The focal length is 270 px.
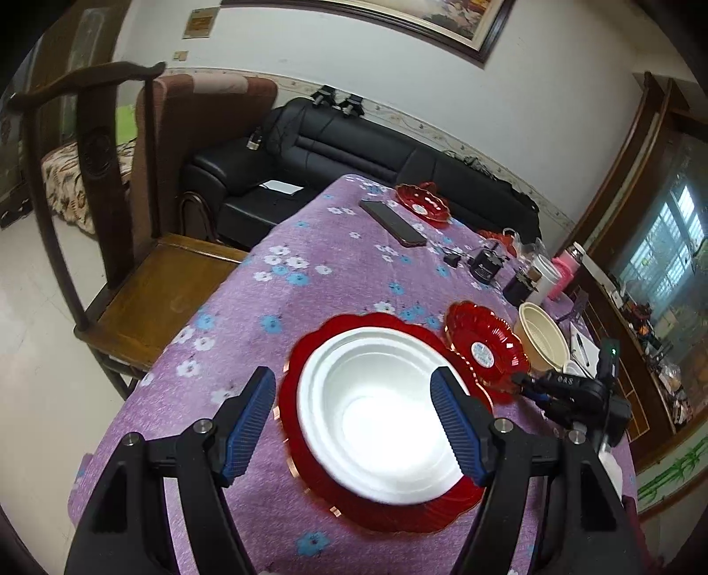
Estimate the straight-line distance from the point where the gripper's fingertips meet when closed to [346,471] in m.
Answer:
0.073

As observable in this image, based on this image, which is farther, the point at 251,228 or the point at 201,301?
the point at 251,228

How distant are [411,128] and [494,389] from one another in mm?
1658

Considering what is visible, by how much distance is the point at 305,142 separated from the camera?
134.8cm

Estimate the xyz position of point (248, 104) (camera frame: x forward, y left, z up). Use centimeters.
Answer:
(115.6, 58.3, 108.3)

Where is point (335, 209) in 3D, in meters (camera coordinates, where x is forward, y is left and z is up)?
(0.490, 0.033, 0.165)

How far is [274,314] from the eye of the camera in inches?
10.59

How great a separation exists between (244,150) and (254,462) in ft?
4.796

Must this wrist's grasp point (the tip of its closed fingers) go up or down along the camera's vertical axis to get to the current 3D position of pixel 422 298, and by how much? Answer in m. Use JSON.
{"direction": "up", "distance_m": 0.035}

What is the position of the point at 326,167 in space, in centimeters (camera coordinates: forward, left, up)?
(137.9, 14.6, 72.3)

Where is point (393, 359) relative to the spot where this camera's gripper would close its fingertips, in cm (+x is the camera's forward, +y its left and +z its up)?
(11.0, -3.7, -2.1)

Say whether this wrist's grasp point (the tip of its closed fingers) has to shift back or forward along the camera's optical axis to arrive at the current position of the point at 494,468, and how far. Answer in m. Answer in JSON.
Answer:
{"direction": "back", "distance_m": 0.072}

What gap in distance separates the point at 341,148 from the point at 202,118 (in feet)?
2.545

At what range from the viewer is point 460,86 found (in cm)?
121.1

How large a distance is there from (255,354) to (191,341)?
0.062 m

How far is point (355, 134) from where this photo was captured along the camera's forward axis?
132.2 centimetres

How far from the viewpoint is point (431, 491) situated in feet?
0.474

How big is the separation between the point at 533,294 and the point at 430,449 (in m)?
0.523

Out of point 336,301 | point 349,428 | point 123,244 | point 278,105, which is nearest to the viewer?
point 349,428

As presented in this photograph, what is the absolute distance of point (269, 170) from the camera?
4.383ft

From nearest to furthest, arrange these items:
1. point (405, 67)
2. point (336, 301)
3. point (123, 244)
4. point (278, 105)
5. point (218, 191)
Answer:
point (336, 301), point (123, 244), point (218, 191), point (405, 67), point (278, 105)

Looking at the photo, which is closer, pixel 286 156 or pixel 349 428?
pixel 349 428

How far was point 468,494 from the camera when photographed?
0.525 ft

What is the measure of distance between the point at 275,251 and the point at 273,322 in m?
0.123

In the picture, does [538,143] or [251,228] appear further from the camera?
[538,143]

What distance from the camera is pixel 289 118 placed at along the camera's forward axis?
1289 millimetres

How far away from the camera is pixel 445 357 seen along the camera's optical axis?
265mm
